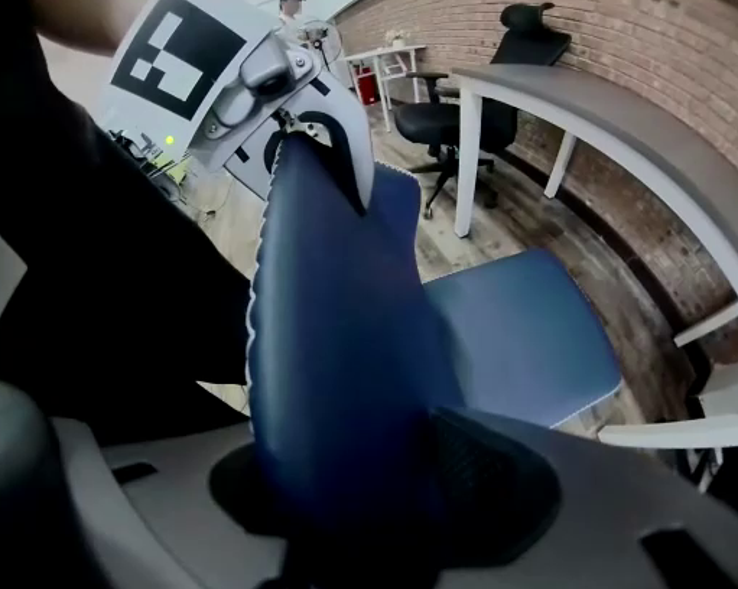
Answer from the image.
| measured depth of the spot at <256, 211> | 170.2cm |
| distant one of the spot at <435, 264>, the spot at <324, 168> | The spot at <435, 264> |
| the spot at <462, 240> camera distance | 103.7cm |
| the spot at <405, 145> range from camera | 165.2cm |
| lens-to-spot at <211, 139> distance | 11.0cm |
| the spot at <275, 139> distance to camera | 13.1cm |
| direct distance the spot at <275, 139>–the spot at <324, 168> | 4.1cm |
